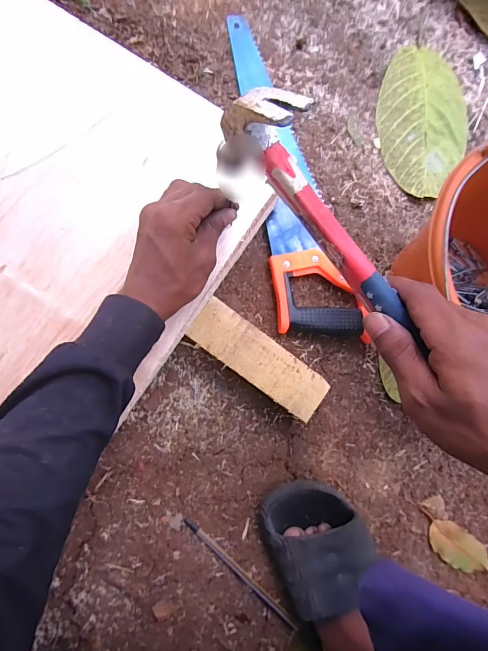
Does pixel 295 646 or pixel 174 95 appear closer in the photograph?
pixel 174 95

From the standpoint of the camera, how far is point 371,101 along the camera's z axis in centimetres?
51.7

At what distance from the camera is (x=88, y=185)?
0.366m

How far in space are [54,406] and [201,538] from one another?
0.934 feet

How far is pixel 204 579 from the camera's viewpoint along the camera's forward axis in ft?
1.435

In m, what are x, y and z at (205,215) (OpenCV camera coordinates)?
(-0.033, -0.094, 0.310)

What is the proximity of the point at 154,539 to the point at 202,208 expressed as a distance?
382 mm

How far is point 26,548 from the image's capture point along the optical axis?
22.3cm

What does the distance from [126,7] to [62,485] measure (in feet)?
1.908

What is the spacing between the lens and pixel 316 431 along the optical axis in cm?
46.6

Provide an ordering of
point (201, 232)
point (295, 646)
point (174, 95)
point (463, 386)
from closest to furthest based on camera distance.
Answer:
point (463, 386)
point (201, 232)
point (174, 95)
point (295, 646)

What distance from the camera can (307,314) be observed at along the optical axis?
1.495 ft

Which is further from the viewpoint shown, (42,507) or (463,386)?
(42,507)

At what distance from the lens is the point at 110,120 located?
378mm

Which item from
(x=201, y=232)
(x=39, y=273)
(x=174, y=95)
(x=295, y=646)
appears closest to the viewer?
(x=201, y=232)

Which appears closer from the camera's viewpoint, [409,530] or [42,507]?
[42,507]

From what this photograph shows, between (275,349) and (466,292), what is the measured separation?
284 millimetres

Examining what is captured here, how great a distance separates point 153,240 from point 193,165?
5.56 inches

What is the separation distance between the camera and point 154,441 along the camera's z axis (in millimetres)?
440

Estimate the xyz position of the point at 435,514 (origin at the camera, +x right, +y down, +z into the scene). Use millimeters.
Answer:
(250, 247, 474)

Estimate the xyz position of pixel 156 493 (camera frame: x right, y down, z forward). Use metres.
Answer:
(-0.105, 0.202, 0.435)

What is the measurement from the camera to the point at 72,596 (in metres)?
0.416

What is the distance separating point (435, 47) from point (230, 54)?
1.007ft
